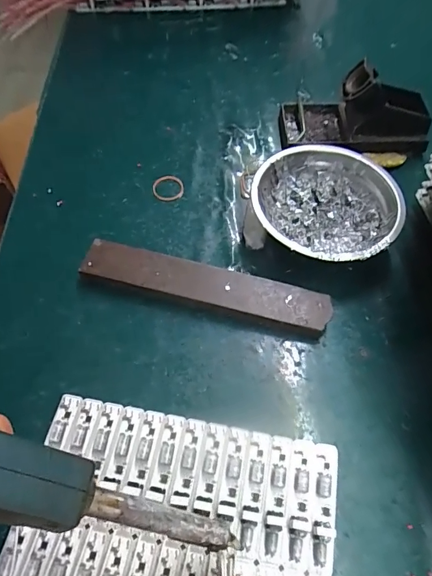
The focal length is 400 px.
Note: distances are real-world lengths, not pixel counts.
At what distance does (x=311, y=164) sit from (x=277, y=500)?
284 millimetres

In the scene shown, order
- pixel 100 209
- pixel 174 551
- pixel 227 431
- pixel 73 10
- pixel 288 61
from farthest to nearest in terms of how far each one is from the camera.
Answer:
1. pixel 73 10
2. pixel 288 61
3. pixel 100 209
4. pixel 227 431
5. pixel 174 551

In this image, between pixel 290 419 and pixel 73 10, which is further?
pixel 73 10

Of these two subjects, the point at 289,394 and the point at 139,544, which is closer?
the point at 139,544

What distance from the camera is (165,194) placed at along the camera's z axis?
0.393 m

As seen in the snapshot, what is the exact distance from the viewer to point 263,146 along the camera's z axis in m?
0.431

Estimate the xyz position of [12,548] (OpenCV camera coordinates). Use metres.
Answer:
(-0.121, 0.155, 0.237)

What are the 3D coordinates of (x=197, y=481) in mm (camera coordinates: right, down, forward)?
(-12, 126, 257)

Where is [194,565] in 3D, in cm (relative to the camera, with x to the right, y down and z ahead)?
(-1.3, 16.5, 23.2)

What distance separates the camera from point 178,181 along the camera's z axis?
15.70 inches

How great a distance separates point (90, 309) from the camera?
333mm

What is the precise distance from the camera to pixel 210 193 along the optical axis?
0.394 m

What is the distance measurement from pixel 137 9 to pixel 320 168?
0.398 meters

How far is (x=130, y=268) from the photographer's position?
1.079ft

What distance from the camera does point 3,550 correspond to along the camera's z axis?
0.772 ft

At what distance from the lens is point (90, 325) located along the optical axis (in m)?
0.327

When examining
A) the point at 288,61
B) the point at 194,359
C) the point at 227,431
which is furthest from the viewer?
the point at 288,61

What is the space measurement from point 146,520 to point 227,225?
25.5 centimetres

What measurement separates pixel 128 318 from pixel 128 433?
0.301ft

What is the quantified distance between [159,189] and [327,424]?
0.858 ft

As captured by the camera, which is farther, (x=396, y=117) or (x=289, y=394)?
(x=396, y=117)

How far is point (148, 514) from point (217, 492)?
0.261 feet

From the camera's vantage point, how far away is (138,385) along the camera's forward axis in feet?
0.957
